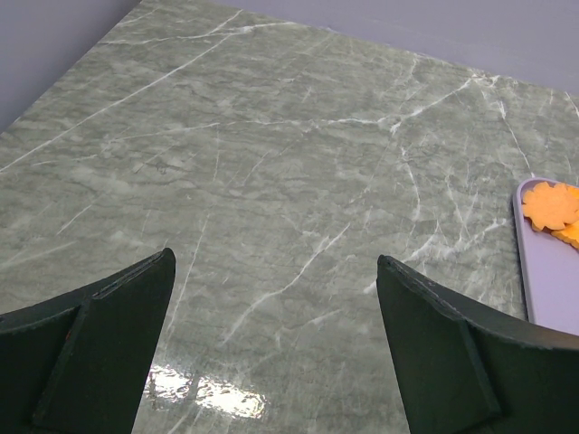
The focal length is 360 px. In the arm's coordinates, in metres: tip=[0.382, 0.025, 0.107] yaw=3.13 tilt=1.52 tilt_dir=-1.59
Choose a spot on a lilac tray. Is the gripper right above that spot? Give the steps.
Lilac tray: pixel (549, 261)
Going straight down, the gripper lands at: (258, 334)
Error right in the image ~ 0.229 m
Error up in the image ~ 0.068 m
Image right, in the arm's axes = (cos(yaw), sin(yaw)) = (cos(3.13), sin(3.13)) = (-1.000, 0.012)
Image up, in the arm's axes = (-sin(yaw), cos(yaw)) = (-0.012, -1.000)
Move = error right * image right + error up * image up = 0.229 * (-1.000, 0.012) + 0.068 * (-0.012, -1.000) = (-0.230, -0.065) m
Goal = tip + move = (0.382, 0.025) + (-0.230, -0.065) = (0.152, -0.040) m
Distance to move = sqrt((-0.230)**2 + (-0.065)**2) = 0.239 m
Lined up (within 0.02 m)? 0.239 >= 0.02, so no
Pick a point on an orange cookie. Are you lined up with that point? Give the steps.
Orange cookie: pixel (552, 207)
Going straight down, the gripper lands at: (258, 334)
Error right in the image ~ 0.238 m
Error up in the image ~ 0.110 m
Image right, in the arm's axes = (cos(yaw), sin(yaw)) = (cos(3.13), sin(3.13)) = (-1.000, 0.012)
Image up, in the arm's axes = (-sin(yaw), cos(yaw)) = (-0.012, -1.000)
Move = error right * image right + error up * image up = 0.238 * (-1.000, 0.012) + 0.110 * (-0.012, -1.000) = (-0.239, -0.107) m
Goal = tip + move = (0.382, 0.025) + (-0.239, -0.107) = (0.143, -0.082) m
Distance to move = sqrt((-0.239)**2 + (-0.107)**2) = 0.262 m
Lined up (within 0.02 m)? 0.262 >= 0.02, so no
